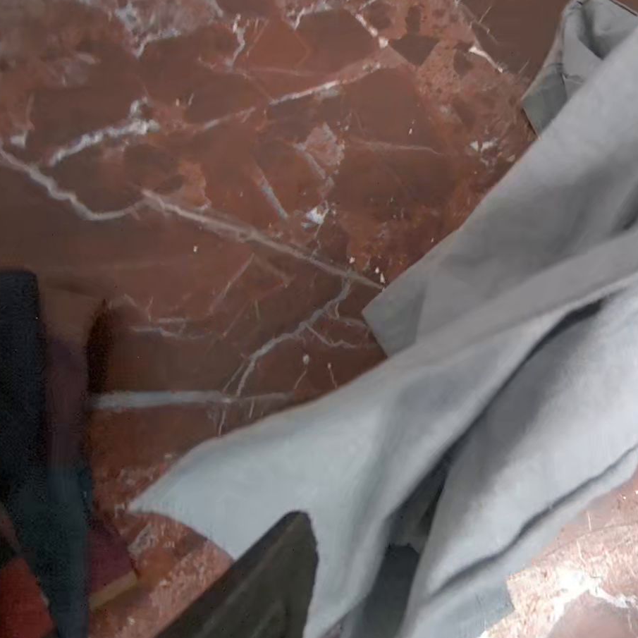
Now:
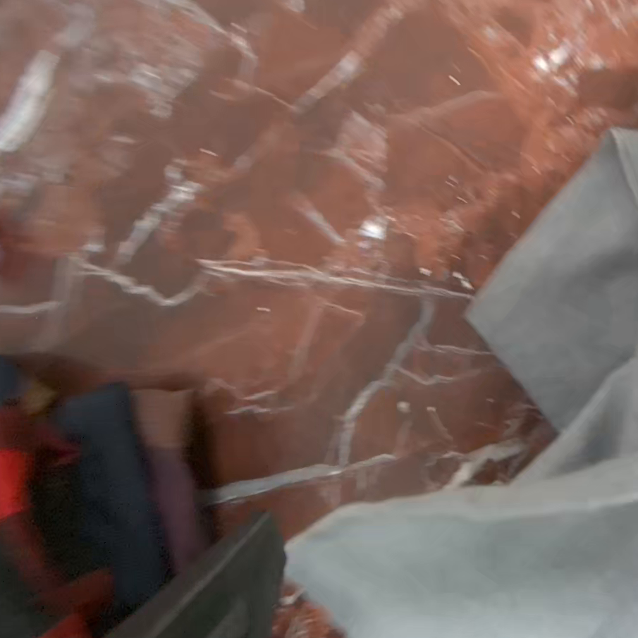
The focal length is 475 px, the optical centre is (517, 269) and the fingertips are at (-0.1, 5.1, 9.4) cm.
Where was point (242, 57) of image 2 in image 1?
[235, 42]
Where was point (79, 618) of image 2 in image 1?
out of view
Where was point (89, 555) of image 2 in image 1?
out of view
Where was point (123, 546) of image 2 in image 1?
[8, 414]
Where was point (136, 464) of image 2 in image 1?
[35, 347]
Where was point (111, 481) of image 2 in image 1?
[8, 355]
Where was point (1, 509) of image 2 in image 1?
out of view
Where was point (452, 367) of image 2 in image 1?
[355, 337]
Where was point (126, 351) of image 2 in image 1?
[27, 246]
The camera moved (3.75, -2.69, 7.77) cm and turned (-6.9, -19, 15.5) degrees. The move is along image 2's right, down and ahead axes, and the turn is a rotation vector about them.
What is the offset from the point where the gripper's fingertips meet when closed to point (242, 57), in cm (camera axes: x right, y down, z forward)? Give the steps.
Match in image 1: (235, 42)
Lens distortion: small
Corrected for the turn = (235, 42) rotated by (6.9, 19, -15.5) degrees = (358, 65)
Parallax in x = 358 - 242 = 116 px
Pixels from centre = 358 - 517 = -159 px
Depth = (focal length * move right - pixels from centre * move ahead) / parallax = (475 * 3.75 - (-159) * 7.77) / 116 = (1781.25 - (-1235.43)) / 116 = 3016.68 / 116 = 26.0 cm
Right of the camera ~ -15.1 cm
Down from the camera ~ -10.9 cm
Offset = (right, down, depth) - fingertips = (-15.1, -10.9, 26.0) - (-0.1, 5.1, 9.4) = (-15.0, -16.0, 16.6) cm
Would the fingertips close on that exact spot? no
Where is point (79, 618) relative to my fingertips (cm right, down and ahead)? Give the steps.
Match in image 1: out of view, so can't triangulate
Depth by eye ~ 16.2 cm
Right of the camera ~ -15.0 cm
Down from the camera ~ 11.2 cm
Offset = (right, down, depth) - fingertips = (-15.0, 11.2, 16.2) - (-0.1, 5.1, 9.4) = (-14.9, 6.1, 6.8) cm
Would the fingertips close on that exact spot? no
